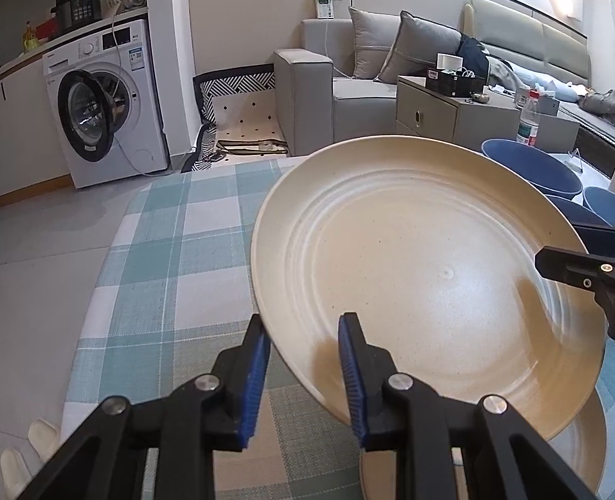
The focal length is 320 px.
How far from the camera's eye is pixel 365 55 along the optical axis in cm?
158.0

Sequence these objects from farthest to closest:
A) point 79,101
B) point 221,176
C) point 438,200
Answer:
point 79,101 → point 221,176 → point 438,200

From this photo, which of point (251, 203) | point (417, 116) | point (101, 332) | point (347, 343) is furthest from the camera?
point (417, 116)

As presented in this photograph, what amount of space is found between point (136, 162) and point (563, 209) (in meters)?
1.749

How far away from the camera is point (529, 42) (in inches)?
67.34

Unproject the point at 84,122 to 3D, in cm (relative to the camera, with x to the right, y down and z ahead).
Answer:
(-113.3, -63.9, 120.4)

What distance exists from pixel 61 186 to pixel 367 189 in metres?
2.099

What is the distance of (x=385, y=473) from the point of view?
6.05 inches

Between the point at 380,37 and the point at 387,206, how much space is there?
1821mm

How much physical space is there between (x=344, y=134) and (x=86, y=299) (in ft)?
4.252

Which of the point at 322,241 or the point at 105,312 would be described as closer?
the point at 322,241

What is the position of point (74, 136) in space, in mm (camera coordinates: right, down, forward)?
(-1197, -573, 1207)

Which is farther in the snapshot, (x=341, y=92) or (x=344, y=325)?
(x=341, y=92)

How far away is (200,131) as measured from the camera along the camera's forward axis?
1753 millimetres

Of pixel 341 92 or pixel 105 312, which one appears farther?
pixel 341 92

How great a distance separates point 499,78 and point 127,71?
193.6cm

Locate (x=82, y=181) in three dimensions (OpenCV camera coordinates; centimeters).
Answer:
(-128.2, -37.8, 142.4)

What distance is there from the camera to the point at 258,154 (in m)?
1.661

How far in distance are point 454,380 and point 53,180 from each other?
220.1cm

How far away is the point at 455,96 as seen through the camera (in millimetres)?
820

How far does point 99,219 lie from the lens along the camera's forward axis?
124.0 cm

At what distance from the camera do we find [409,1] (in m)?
1.595

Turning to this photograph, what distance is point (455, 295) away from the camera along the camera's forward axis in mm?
151
